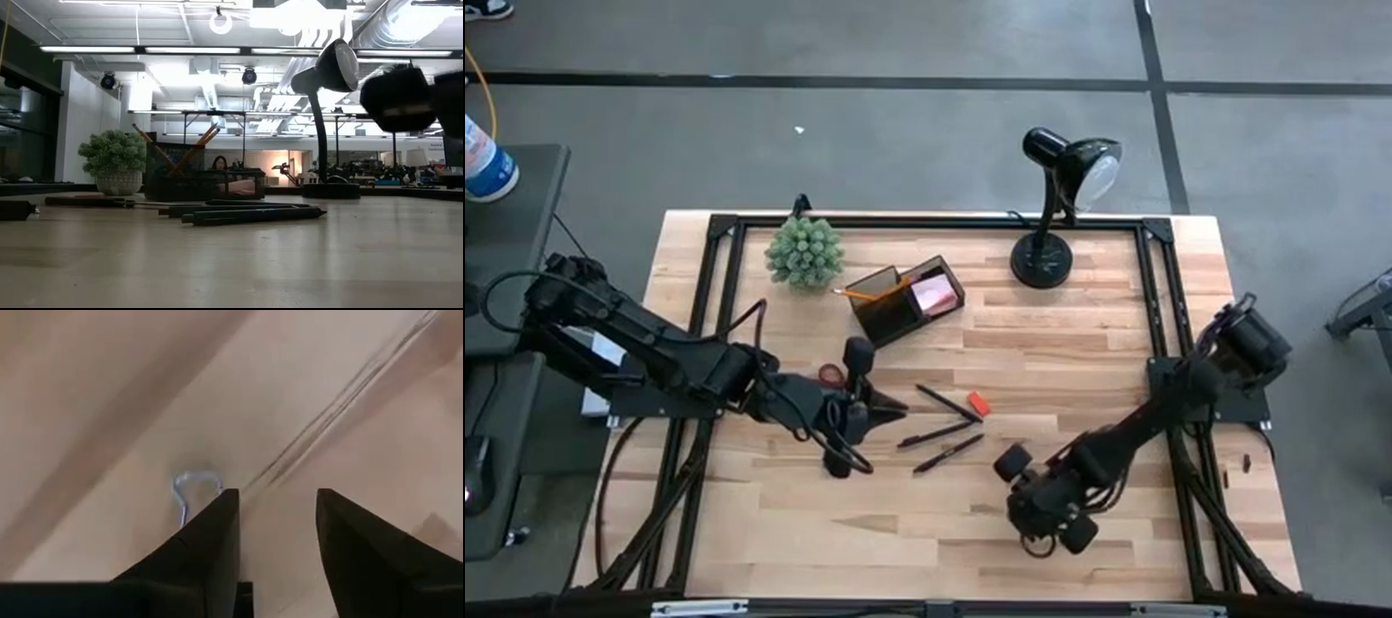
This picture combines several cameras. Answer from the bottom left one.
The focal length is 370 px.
Exercise: find the lateral displacement from the fingertips to the small clip at (192, 490). Use cm. Roughly is fine. -> Left 3cm
